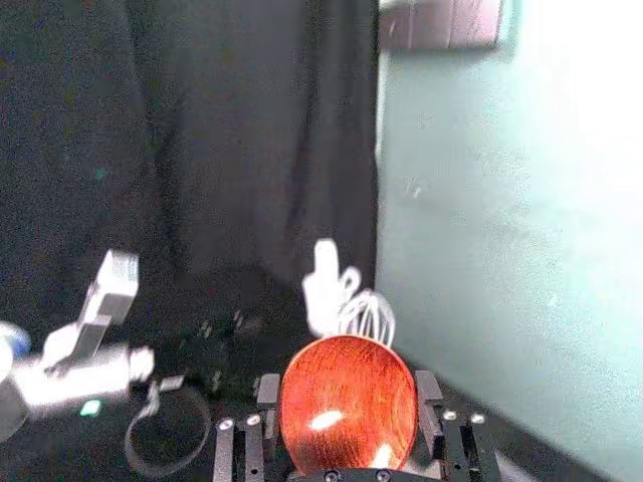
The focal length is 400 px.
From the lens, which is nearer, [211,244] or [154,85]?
[154,85]

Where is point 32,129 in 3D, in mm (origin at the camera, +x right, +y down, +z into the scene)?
(-459, -180, 624)

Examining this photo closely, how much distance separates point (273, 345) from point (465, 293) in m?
0.453

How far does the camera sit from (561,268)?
2.311 ft

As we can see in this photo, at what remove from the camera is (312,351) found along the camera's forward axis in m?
0.161

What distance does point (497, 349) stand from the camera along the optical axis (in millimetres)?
838

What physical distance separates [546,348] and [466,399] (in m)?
0.312

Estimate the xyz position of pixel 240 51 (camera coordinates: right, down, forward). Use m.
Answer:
(-0.153, -0.364, 0.751)

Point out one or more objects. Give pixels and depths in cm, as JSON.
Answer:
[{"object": "spoon", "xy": [347, 402], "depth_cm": 15.9}]

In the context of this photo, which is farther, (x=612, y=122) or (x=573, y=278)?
(x=573, y=278)

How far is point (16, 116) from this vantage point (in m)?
0.608

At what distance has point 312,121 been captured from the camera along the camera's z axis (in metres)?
0.890

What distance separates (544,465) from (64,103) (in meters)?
0.844

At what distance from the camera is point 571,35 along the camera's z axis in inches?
24.30

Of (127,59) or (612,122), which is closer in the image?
(612,122)

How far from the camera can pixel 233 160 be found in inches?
32.24

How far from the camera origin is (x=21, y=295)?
2.289ft

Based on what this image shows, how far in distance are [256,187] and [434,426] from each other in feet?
2.568
